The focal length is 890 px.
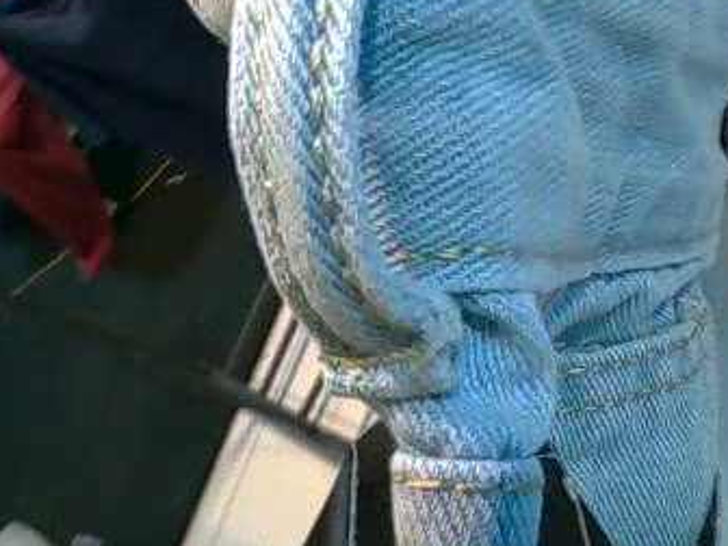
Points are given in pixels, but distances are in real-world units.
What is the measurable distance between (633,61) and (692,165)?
26 mm

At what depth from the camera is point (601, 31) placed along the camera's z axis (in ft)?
0.348

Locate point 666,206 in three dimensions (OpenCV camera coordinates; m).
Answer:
(0.045, -0.010, 0.131)

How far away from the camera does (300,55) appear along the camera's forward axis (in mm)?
70

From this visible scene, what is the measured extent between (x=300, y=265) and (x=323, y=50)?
0.056 feet

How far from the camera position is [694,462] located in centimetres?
13.2

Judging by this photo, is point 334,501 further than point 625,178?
No

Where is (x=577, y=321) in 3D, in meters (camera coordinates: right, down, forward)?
(0.028, 0.007, 0.117)

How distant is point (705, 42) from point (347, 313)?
8.9 cm

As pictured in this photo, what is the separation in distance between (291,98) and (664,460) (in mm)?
87

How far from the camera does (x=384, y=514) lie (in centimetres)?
7.6

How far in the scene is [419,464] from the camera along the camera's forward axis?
0.073m

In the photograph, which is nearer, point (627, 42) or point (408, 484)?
point (408, 484)

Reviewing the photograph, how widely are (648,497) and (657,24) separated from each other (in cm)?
6.6

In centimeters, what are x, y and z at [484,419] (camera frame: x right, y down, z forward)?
(1.0, 1.2, 7.4)

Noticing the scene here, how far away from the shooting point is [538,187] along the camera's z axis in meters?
0.083

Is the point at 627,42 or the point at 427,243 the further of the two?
the point at 627,42

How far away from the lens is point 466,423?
0.073m

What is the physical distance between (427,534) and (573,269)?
0.037 metres

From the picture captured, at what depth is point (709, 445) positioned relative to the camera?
137 millimetres

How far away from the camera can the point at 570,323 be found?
115 millimetres
